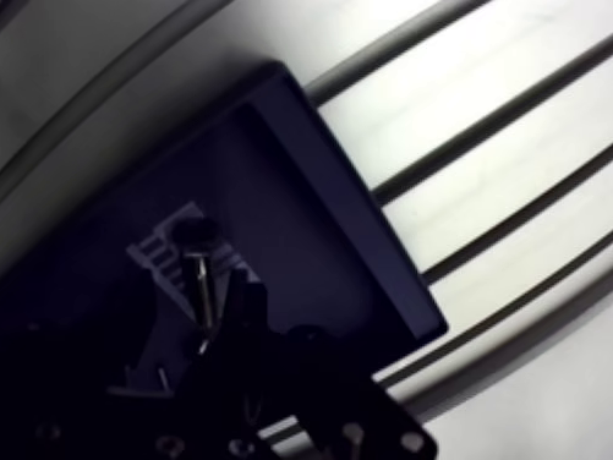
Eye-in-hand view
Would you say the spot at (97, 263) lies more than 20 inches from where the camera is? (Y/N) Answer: N.
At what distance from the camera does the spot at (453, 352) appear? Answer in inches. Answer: Around 9.5 inches.
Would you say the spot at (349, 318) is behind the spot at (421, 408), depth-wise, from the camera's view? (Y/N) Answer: N.
